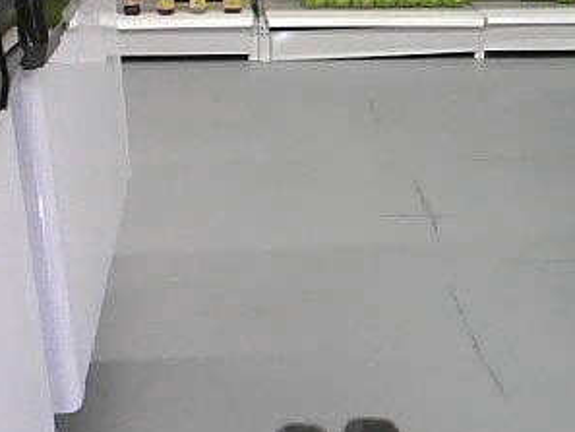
What is the distance between the camera and pixel [142, 293]? I need it in m. The z-distance from the camera to pixel [142, 293] is 2.10 meters.
Let me know the depth of pixel [312, 121]. I need it in m. Pixel [312, 121] lies at roughly 3.17 meters from the camera.
At what distance from the camera does pixel [155, 303] appear? I need it in m. Pixel [155, 303] sits 2.05 meters from the camera.
